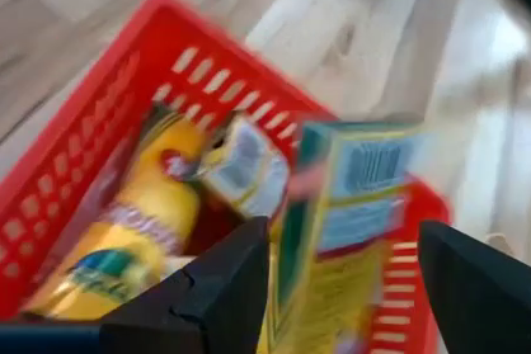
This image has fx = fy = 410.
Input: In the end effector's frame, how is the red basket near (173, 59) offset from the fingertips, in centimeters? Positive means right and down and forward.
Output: -6.0, -4.2, 6.3
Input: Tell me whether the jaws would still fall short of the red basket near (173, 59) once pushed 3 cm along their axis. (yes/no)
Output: Yes.
